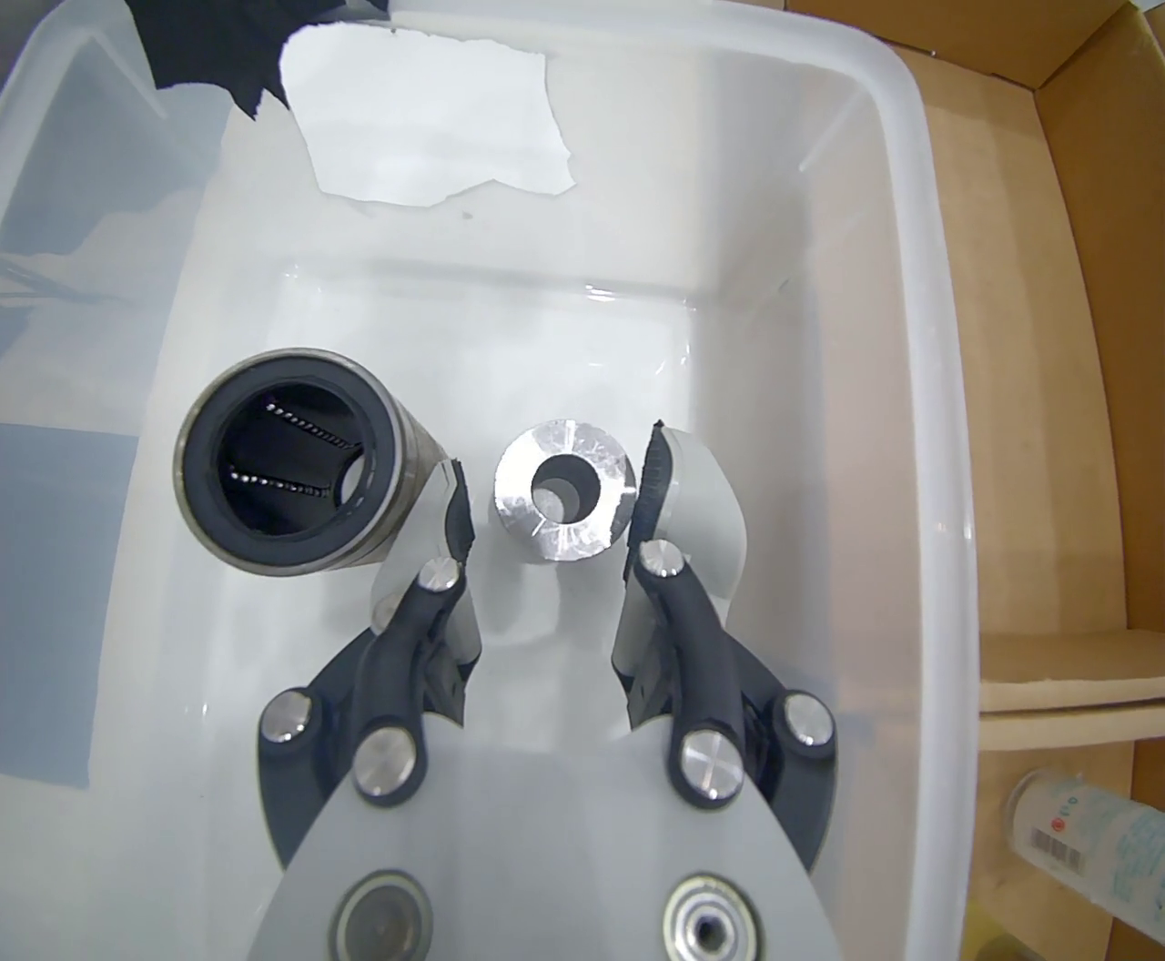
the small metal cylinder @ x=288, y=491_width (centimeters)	5
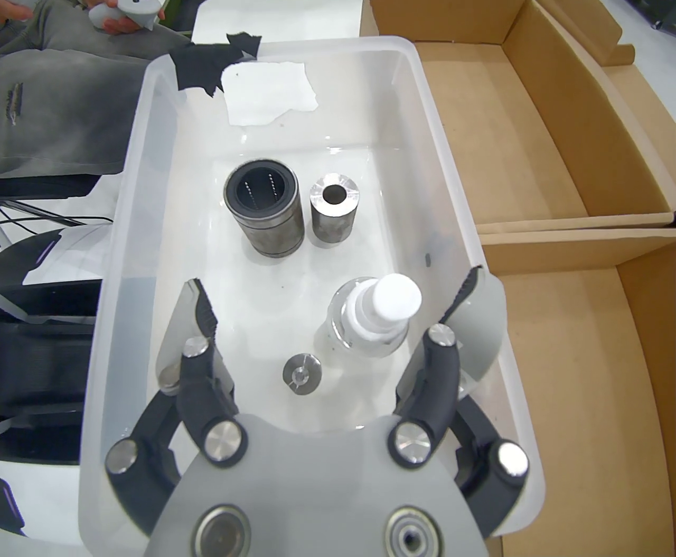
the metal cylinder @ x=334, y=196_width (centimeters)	3
